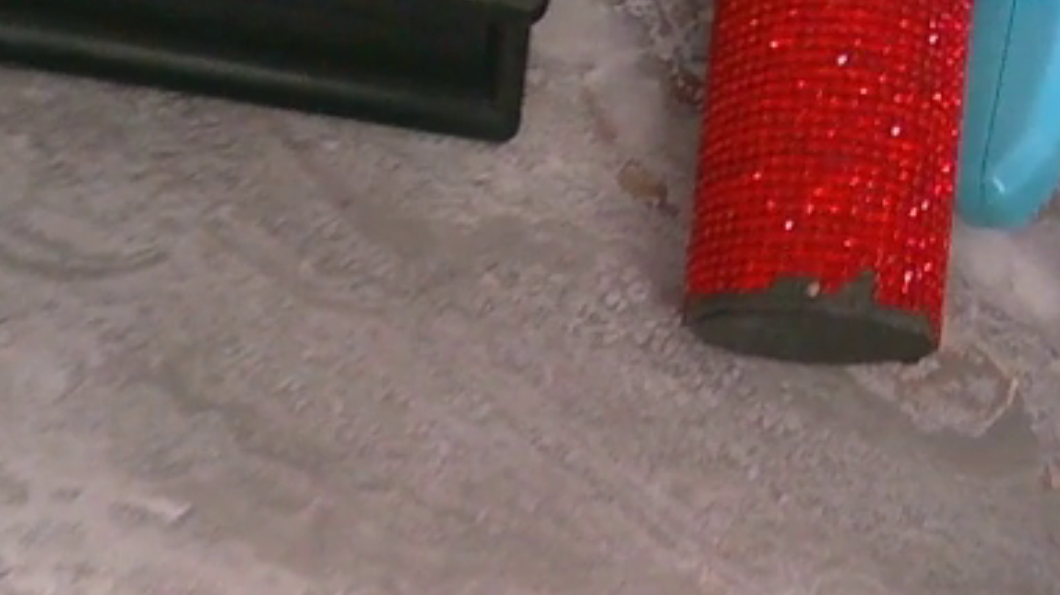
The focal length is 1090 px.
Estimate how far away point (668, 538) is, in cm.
17.7
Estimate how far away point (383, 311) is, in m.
0.17
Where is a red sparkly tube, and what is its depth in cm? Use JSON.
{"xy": [823, 225], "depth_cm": 15.0}
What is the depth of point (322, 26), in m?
0.15
